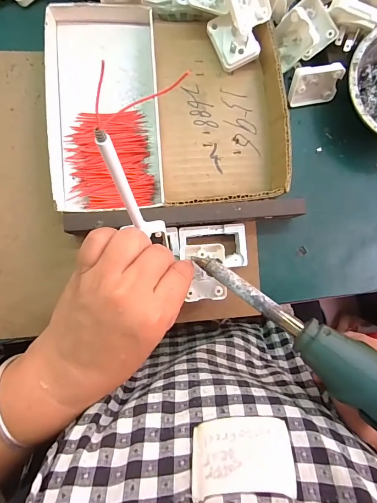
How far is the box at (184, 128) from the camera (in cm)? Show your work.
Edge pixels: (46, 107), (288, 107)
Real span ≈ 22.3 cm
Apparent span = 288 - 46 = 242 px
Focal length ≈ 330 px
Distance from the camera = focal length × real span / apparent span = 330 × 22.3 / 242 = 30.4 cm
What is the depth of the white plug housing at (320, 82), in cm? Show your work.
Edge pixels: (290, 85), (342, 78)
Real span ≈ 5.2 cm
Apparent span = √((342 - 290)² + (85 - 78)²) = 52 px
Distance from the camera = focal length × real span / apparent span = 330 × 5.2 / 52 = 33.0 cm
